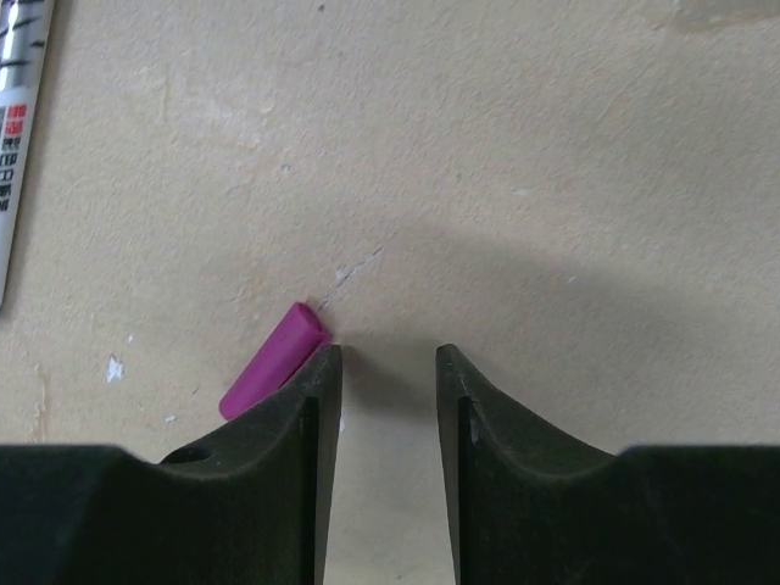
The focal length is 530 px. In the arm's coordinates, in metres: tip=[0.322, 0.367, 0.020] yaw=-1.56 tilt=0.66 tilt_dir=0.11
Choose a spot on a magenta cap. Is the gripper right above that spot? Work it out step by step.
Magenta cap: pixel (299, 335)
Going straight down, the gripper lands at: (389, 349)
Error right in the picture ≈ -0.025 m
Error up in the picture ≈ 0.006 m
Picture right, in the arm's axes = (cos(yaw), sin(yaw)) = (cos(-1.56), sin(-1.56)) = (0.011, -1.000)
Picture up, in the arm's axes = (-sin(yaw), cos(yaw)) = (1.000, 0.011)
Move = error right × picture right + error up × picture up = -0.025 × (0.011, -1.000) + 0.006 × (1.000, 0.011) = (0.006, 0.025) m
Target = tip + move = (0.322, 0.367) + (0.006, 0.025) = (0.328, 0.392) m
Length of the move = √(0.006² + 0.025²) = 0.026 m
Lined up (within 0.02 m)? 0.026 ≥ 0.02, so no
